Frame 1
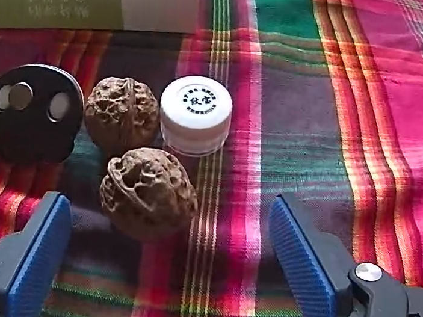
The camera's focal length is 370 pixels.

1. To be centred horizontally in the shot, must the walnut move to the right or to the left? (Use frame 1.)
right
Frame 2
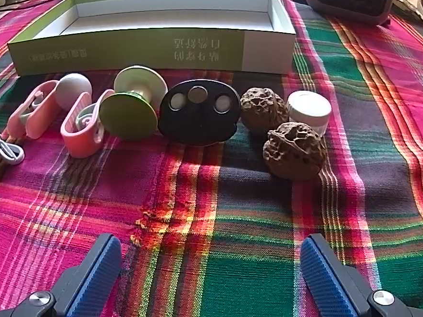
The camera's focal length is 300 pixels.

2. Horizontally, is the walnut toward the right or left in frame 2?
right
